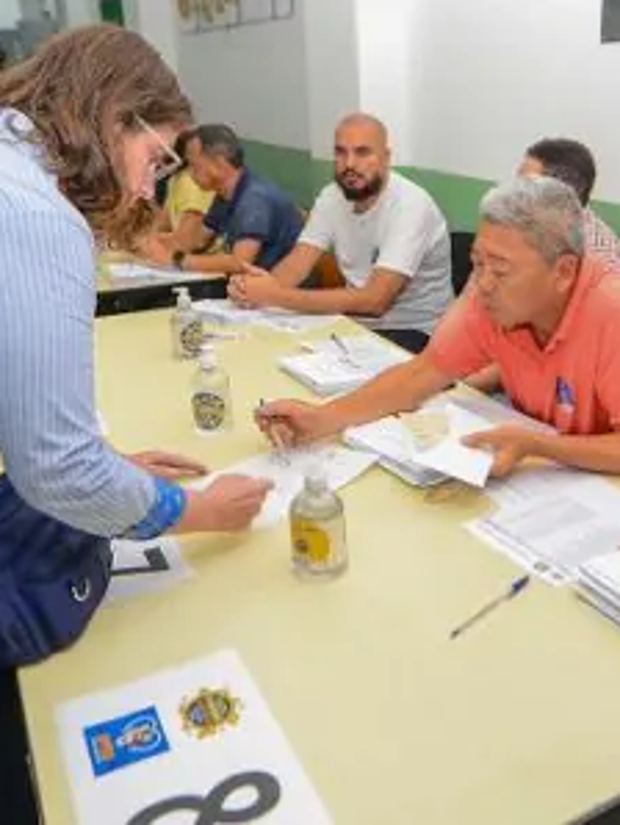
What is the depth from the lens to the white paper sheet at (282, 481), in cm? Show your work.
Opposite edges: (192, 486), (374, 457)
Real size parallel to the image plane ≈ 32.0 cm
Apparent size = √((374 - 192)² + (486 - 457)²) = 184 px
Focal length ≈ 800 px
Depth = focal length × real size / apparent size = 800 × 32.0 / 184 = 139.1 cm
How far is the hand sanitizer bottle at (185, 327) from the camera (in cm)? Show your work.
Opposite edges: (184, 286), (188, 359)
Real size parallel to the image plane ≈ 18.4 cm
Apparent size = √((188 - 184)² + (359 - 286)²) = 73 px
Depth = focal length × real size / apparent size = 800 × 18.4 / 73 = 201.6 cm
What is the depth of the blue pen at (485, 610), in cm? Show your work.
Opposite edges: (451, 639), (530, 575)
Real size parallel to the image plane ≈ 13.0 cm
Apparent size = √((530 - 451)² + (639 - 575)²) = 102 px
Depth = focal length × real size / apparent size = 800 × 13.0 / 102 = 102.0 cm
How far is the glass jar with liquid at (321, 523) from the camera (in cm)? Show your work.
Opposite edges: (314, 470), (321, 577)
Real size parallel to the image plane ≈ 14.2 cm
Apparent size = √((321 - 314)² + (577 - 470)²) = 107 px
Depth = focal length × real size / apparent size = 800 × 14.2 / 107 = 106.2 cm
